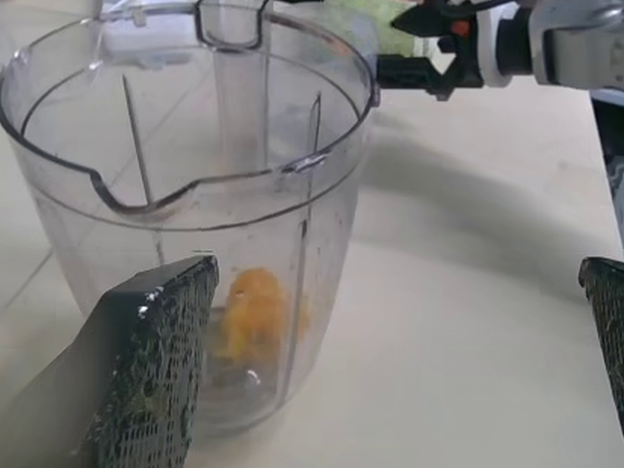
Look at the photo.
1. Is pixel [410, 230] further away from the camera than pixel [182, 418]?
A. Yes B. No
A.
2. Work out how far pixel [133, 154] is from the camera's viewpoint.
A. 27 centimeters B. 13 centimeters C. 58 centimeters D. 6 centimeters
A.
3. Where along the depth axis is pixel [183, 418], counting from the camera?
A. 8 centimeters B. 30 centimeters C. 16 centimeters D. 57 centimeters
A.
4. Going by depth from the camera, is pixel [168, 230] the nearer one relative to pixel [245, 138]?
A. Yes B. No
A.
